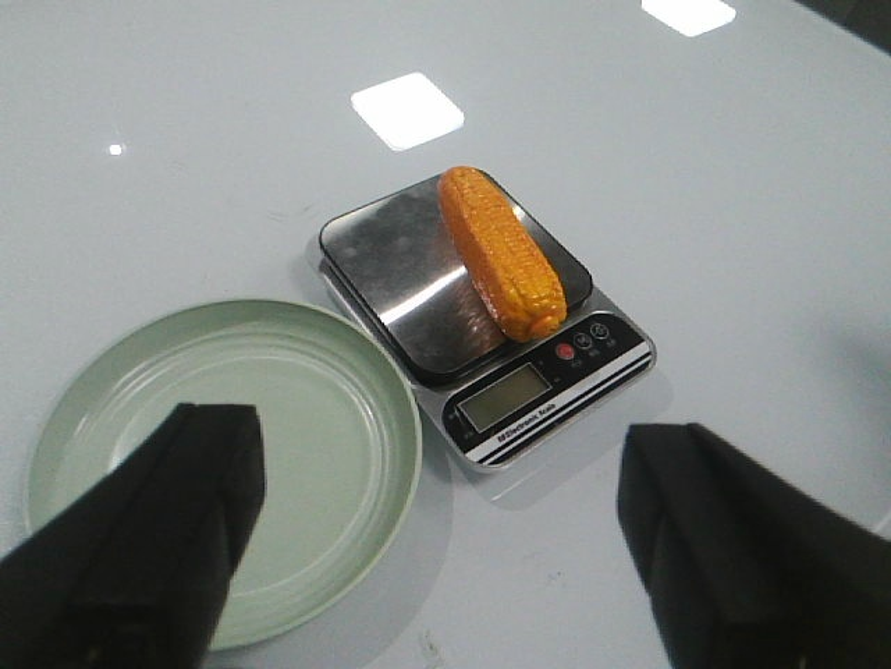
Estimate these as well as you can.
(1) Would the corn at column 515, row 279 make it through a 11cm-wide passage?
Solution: Yes
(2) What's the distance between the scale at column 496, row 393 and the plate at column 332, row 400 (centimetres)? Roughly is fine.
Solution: Approx. 10cm
